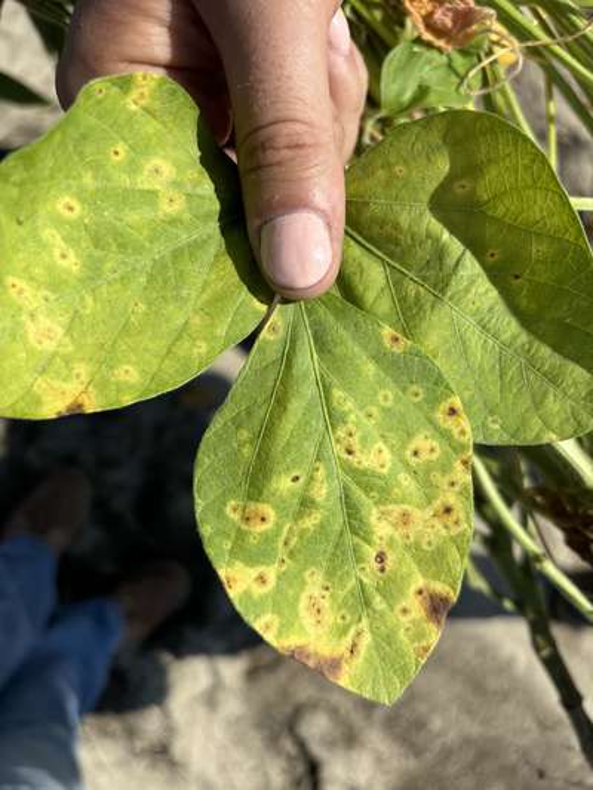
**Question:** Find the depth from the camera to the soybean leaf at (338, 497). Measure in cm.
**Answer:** 27.7

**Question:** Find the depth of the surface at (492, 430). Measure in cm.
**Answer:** 27.8

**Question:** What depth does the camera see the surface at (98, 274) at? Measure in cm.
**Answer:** 25.9

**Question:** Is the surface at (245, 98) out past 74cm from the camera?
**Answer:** no

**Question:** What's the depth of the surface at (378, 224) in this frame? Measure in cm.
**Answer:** 28.2

